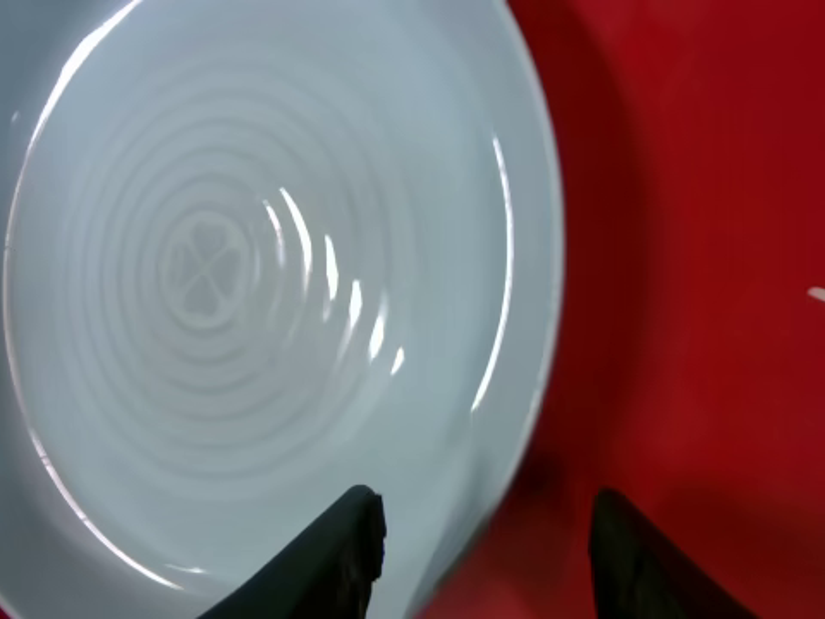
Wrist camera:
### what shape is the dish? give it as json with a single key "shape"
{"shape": "round"}

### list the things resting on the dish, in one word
none

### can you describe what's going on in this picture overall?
a shiny, pale plate or shallow dish with nothing on it sits on a bright red surface, seen from above. it has rings and a clover-like pattern in the middle, and light is reflecting off it. two dark gripper fingers reach in from the bottom edge.

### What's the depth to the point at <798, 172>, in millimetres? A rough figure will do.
100 millimeters

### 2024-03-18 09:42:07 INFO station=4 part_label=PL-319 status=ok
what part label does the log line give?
the part label is PL-319.

